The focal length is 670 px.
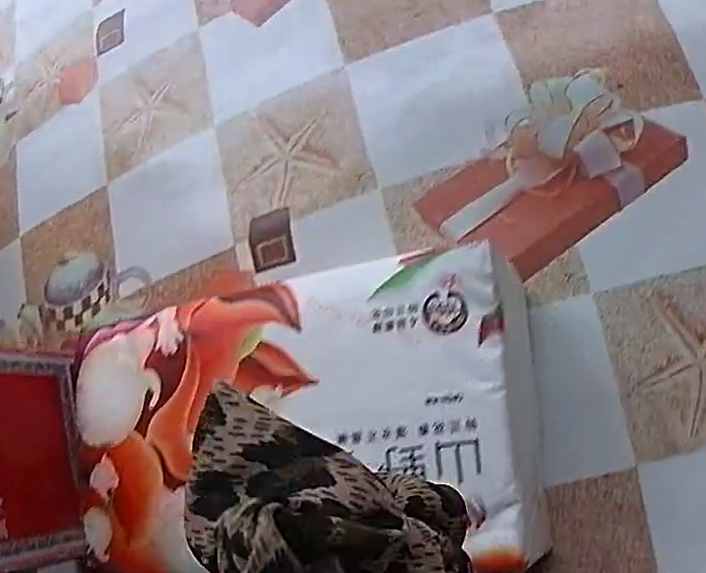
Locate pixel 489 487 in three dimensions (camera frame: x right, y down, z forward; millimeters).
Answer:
(36, 52, 166)

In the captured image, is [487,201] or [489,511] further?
[487,201]

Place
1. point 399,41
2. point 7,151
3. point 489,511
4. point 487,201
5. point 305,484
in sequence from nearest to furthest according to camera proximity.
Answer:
point 305,484, point 489,511, point 487,201, point 399,41, point 7,151

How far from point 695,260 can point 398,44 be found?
149mm

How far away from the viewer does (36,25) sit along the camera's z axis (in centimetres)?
37.4

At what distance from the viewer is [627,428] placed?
21.4 cm

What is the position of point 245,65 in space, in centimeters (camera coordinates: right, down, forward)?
(-5.0, -10.7, 30.2)

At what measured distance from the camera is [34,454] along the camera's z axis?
205 millimetres

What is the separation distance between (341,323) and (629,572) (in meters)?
0.13

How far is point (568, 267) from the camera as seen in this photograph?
0.764 ft

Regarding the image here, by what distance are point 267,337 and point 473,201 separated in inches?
3.94

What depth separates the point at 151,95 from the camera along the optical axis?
0.32 metres

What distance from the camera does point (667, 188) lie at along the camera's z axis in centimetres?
22.5

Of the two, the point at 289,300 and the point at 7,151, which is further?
the point at 7,151

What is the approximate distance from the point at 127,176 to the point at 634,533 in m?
0.28

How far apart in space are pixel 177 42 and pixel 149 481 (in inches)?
8.90

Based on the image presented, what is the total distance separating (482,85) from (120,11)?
21.6 centimetres

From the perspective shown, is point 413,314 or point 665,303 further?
point 665,303

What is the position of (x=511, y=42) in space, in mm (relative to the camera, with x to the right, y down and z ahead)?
(62, -103, 256)

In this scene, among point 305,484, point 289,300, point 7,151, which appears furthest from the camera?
point 7,151

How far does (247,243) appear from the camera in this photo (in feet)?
0.93

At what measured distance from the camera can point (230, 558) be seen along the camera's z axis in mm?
78

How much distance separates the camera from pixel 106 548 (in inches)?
8.16
